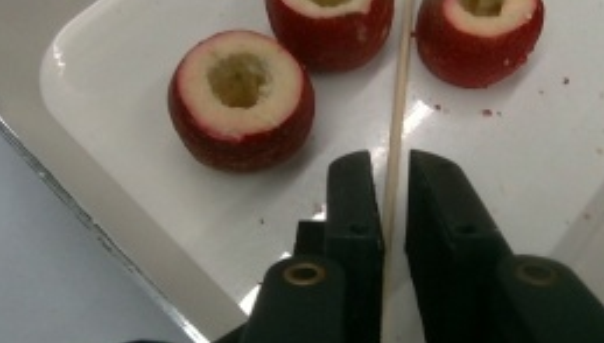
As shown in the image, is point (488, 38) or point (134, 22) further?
point (134, 22)

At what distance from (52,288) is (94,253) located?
1.1cm

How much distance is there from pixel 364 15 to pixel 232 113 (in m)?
0.036

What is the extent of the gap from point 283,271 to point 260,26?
0.274 ft

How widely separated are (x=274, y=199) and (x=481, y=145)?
51 millimetres

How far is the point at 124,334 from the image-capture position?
0.363ft

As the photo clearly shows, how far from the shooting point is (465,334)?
0.071 m

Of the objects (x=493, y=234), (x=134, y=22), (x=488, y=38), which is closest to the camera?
(x=493, y=234)

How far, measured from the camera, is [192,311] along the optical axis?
0.096 metres

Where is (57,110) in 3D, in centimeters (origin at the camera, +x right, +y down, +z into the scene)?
(-6.0, -1.5, 12.9)

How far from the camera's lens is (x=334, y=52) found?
11.4cm

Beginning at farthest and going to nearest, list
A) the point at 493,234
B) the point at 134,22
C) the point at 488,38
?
the point at 134,22
the point at 488,38
the point at 493,234

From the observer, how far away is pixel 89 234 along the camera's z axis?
120mm

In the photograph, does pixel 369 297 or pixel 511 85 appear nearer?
pixel 369 297

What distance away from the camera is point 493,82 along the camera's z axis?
0.397 feet

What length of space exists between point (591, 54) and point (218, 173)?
3.89 inches

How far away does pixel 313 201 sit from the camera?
115 millimetres

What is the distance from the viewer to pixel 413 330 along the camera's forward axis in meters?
0.104

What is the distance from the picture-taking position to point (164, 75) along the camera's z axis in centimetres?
13.0

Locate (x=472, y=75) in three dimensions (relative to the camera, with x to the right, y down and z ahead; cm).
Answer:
(4.0, -2.2, 11.5)

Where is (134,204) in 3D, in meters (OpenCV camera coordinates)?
(-0.038, 0.007, 0.117)

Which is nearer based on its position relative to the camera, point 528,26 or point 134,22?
point 528,26

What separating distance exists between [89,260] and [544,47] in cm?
12.2
